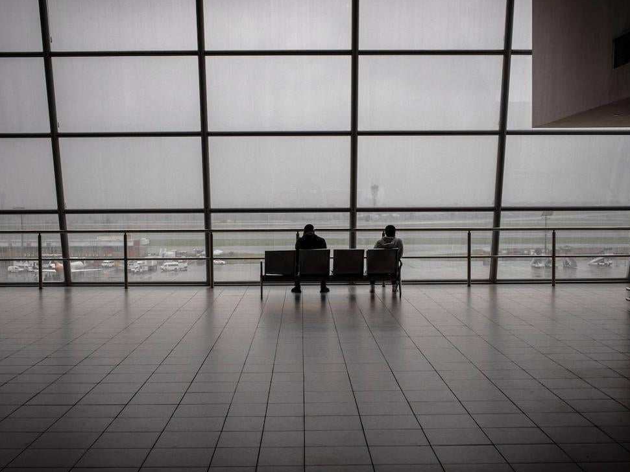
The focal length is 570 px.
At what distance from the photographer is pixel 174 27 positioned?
9.08 meters

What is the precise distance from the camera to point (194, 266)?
965 centimetres

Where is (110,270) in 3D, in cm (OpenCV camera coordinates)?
(-344, 57, 967)

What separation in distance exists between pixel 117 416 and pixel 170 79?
6660mm

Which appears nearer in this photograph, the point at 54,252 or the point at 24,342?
the point at 24,342

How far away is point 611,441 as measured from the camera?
3306mm

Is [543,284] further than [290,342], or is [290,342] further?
[543,284]

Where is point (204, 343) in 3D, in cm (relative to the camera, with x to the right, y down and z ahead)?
(-110, 107, 569)

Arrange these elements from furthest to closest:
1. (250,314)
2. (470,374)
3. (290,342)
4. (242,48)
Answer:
(242,48) → (250,314) → (290,342) → (470,374)

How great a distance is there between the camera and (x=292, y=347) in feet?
18.1

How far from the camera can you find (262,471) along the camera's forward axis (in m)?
2.98

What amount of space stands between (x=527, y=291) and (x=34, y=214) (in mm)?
8002

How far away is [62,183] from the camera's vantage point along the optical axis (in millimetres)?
9394

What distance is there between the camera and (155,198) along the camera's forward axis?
9429 mm

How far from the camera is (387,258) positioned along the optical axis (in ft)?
26.9

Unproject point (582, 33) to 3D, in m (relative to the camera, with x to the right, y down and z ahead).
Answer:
(2.86, -2.17, 6.14)

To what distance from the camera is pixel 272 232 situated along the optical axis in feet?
31.0

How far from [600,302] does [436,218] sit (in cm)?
280

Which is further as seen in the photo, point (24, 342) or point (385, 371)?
point (24, 342)

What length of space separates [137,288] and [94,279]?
89cm

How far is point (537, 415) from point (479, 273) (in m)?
6.16

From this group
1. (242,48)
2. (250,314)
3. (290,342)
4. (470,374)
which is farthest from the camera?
(242,48)

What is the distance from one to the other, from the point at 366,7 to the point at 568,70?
372cm
